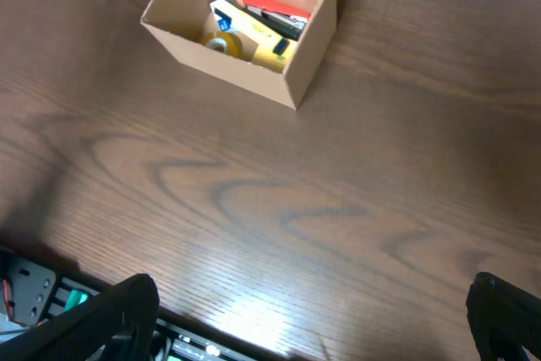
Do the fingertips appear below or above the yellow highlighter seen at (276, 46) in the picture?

The fingertips appear below the yellow highlighter seen at (276, 46) in the picture.

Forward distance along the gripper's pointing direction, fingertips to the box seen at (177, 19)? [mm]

Around 390 mm forward.

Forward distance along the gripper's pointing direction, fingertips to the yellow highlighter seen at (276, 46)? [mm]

Around 393 mm forward.

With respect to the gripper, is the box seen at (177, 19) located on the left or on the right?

left

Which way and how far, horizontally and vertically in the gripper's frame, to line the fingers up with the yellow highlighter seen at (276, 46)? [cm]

Shift 4.5 cm to the left and 5.2 cm up.

